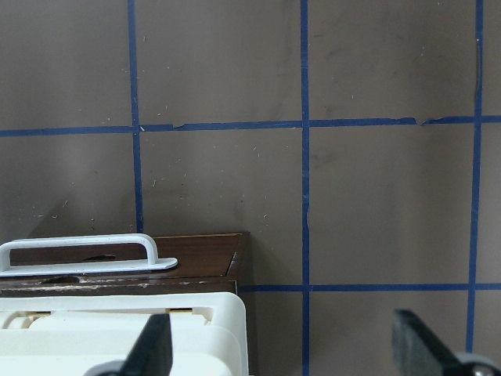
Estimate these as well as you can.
lateral correction for the handle seen at (142,239) ... Left
forward distance from the fingertips along the gripper's pointing direction to the handle seen at (142,239) ... 22.7 cm
